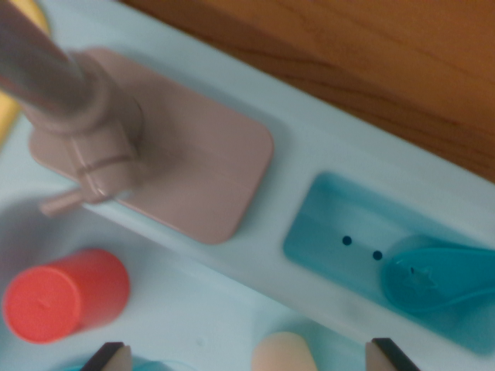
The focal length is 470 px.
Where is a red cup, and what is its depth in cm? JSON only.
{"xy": [66, 297], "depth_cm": 19.1}
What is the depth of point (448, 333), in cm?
20.9
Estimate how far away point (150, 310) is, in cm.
24.4
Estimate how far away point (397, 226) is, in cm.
22.6
